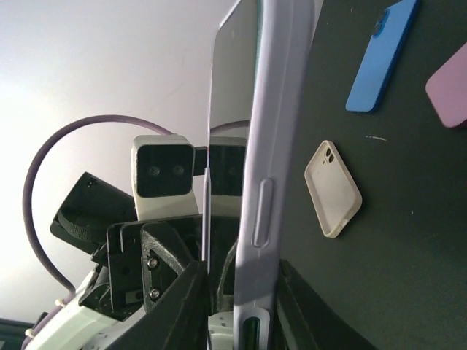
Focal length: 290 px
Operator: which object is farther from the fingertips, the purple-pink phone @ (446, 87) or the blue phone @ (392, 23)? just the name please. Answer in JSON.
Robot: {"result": "blue phone"}
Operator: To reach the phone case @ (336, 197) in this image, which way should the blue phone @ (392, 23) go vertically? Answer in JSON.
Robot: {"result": "down"}
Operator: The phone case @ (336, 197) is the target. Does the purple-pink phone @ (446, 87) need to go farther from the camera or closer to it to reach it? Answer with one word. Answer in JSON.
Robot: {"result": "farther"}
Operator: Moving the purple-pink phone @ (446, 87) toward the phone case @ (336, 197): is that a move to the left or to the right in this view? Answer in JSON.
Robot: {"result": "left"}
